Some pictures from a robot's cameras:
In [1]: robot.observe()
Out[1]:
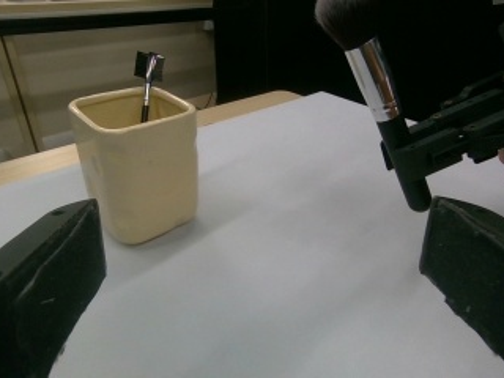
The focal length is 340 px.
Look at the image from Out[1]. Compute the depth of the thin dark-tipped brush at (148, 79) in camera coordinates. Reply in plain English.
The camera is 29.4 centimeters from the thin dark-tipped brush at (148, 79).

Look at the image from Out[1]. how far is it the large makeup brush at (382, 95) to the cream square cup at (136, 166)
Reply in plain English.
Somewhere around 16.9 centimeters.

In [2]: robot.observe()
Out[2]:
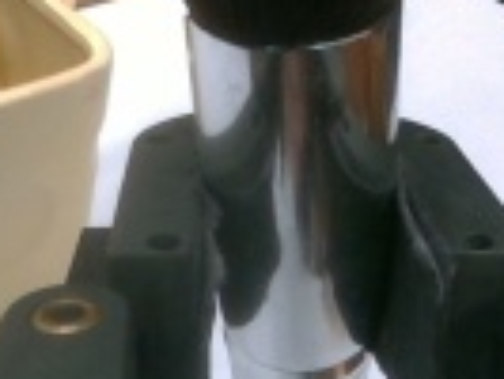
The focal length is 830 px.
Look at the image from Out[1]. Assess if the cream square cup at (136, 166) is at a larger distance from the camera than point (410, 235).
no

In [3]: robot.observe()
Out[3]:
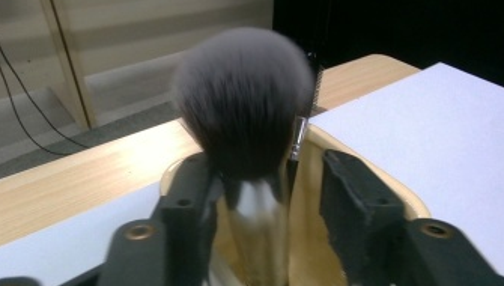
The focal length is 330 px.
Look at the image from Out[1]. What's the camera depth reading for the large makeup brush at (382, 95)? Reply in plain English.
Around 21.2 centimeters.

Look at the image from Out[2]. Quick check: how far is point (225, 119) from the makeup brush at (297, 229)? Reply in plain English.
Around 1.4 centimeters, point to point.

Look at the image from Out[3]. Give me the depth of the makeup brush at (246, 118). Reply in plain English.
About 8.7 centimeters.

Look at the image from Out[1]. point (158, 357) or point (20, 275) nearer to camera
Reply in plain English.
Point (20, 275) is the nearer one.

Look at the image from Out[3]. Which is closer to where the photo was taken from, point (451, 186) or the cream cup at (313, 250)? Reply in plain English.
The cream cup at (313, 250).

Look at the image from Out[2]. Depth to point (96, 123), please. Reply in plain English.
Its depth is about 23.7 centimeters.

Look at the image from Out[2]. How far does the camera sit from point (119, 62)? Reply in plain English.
Approximately 42.7 centimeters.

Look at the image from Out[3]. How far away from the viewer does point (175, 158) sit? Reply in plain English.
About 32.0 centimeters.

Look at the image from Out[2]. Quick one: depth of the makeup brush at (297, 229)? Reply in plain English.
About 8.5 centimeters.

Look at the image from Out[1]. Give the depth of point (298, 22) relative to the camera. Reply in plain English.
125.9 centimeters.

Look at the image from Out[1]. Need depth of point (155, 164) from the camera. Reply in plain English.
It's about 25.2 centimeters away.

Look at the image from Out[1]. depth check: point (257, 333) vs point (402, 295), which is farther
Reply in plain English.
It would be point (402, 295).

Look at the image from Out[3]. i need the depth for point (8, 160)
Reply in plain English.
Roughly 121.5 centimeters from the viewpoint.

